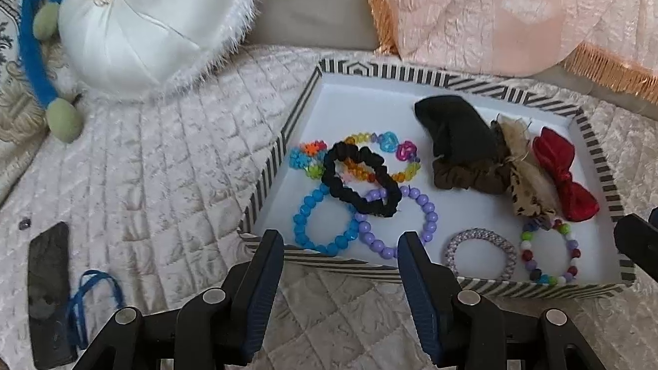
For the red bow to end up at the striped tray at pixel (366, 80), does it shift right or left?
Left.

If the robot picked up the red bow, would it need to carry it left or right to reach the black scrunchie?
Left.

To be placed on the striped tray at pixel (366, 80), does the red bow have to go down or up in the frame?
Up.

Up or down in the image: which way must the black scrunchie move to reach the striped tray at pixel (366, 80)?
Up.

